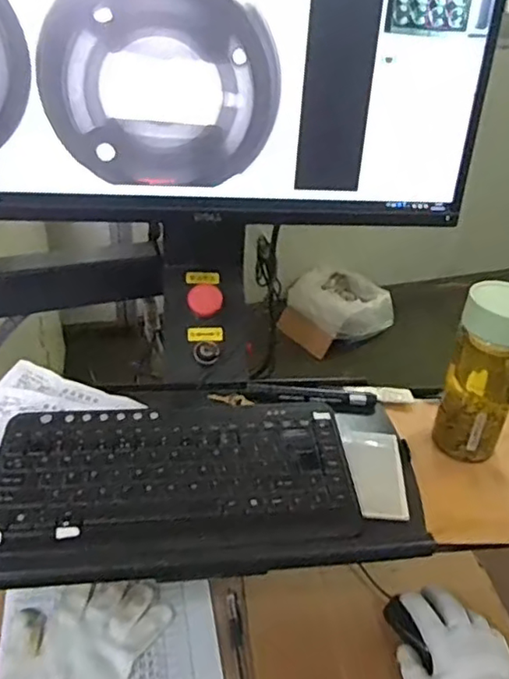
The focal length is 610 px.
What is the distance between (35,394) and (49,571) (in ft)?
0.71

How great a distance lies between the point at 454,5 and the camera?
55.3 cm

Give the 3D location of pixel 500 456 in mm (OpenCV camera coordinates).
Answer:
(261, 123, 636)

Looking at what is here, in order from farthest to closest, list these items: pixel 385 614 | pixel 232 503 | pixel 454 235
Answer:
pixel 454 235 → pixel 385 614 → pixel 232 503

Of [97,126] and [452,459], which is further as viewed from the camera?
[452,459]

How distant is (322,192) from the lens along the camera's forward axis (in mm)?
628

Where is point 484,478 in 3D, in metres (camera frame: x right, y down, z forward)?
(0.233, 0.140, 0.609)

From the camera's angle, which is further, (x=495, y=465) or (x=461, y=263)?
(x=461, y=263)

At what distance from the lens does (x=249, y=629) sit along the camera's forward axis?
657 mm

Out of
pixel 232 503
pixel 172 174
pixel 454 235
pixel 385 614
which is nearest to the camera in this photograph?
pixel 232 503

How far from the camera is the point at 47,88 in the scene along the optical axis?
0.55 meters

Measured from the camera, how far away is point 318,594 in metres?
0.69

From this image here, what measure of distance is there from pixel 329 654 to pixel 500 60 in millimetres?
2155

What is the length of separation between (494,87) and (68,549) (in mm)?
2210

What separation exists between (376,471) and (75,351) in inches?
60.38

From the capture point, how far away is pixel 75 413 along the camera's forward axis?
62.1cm

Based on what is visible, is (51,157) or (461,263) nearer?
(51,157)

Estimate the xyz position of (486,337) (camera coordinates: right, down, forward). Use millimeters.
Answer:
(218, -2, 563)

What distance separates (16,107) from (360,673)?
2.091 feet

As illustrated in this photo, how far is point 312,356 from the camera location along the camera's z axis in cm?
213.0

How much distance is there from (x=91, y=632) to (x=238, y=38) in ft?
1.95

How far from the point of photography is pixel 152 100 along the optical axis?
0.56 metres

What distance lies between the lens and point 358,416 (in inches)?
25.52
